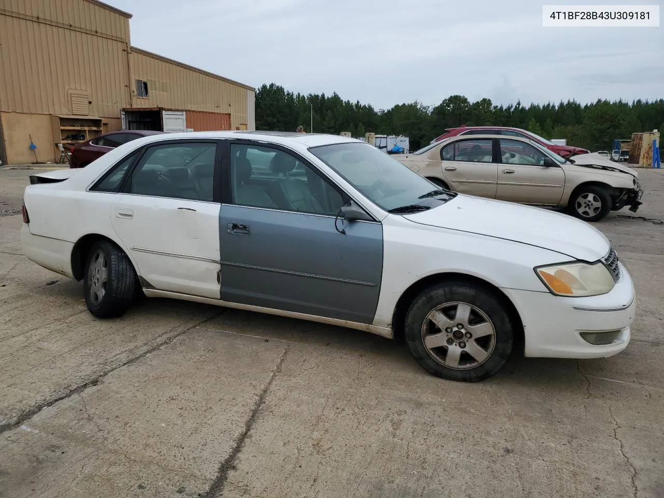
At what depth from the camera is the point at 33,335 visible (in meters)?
4.11

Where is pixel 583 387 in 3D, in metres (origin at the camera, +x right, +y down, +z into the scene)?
(1.61, 0.89, 3.41)

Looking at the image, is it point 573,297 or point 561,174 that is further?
point 561,174

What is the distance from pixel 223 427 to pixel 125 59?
91.0ft

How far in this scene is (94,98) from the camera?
25.2 meters

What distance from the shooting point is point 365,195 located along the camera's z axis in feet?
11.9

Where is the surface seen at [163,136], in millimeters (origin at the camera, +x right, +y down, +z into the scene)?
(-1383, -927, 4375)

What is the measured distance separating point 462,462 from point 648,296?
3.55 metres

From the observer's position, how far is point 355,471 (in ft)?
8.44

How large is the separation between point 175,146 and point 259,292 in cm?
141

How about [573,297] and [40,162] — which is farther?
[40,162]

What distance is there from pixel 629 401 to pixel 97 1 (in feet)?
91.2

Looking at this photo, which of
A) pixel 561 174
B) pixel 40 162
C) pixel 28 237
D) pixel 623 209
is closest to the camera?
pixel 28 237

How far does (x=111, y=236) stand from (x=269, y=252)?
4.80 ft

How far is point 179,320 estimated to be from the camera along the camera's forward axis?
4.47 m

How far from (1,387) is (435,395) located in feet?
8.82

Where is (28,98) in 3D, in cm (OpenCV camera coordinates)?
(-1279, -635, 2244)

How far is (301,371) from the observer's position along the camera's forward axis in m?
3.57

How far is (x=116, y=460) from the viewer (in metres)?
2.62

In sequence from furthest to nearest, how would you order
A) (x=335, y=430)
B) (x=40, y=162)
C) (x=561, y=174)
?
(x=40, y=162) → (x=561, y=174) → (x=335, y=430)

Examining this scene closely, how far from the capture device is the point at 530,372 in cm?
361

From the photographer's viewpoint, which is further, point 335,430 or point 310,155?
point 310,155

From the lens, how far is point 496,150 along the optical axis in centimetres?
963
